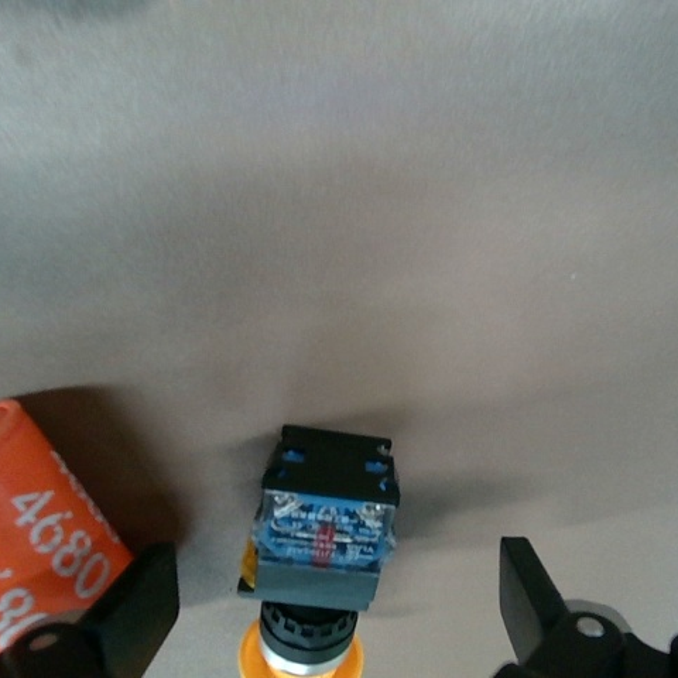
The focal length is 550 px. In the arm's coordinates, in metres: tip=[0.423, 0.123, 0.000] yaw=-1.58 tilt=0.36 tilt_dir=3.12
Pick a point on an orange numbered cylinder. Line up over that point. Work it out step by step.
Orange numbered cylinder: at (19, 547)
Spot straight below the gripper: (341, 552)
Offset right in the image ≈ -0.075 m
Offset up in the image ≈ 0.028 m
Image right, in the arm's axes = (cos(yaw), sin(yaw)) = (cos(-1.58), sin(-1.58)) = (-0.009, -1.000)
Image up, in the arm's axes = (-sin(yaw), cos(yaw)) = (1.000, -0.009)
Move = offset right × image right + offset up × image up = -0.075 × (-0.009, -1.000) + 0.028 × (1.000, -0.009) = (0.029, 0.075) m
New position = tip + move = (0.423, 0.123) + (0.029, 0.075) = (0.452, 0.198) m
Distance to move = √(0.029² + 0.075²) = 0.080 m
Lined up to begin with (within 0.02 m)? 0.080 ≥ 0.02, so no
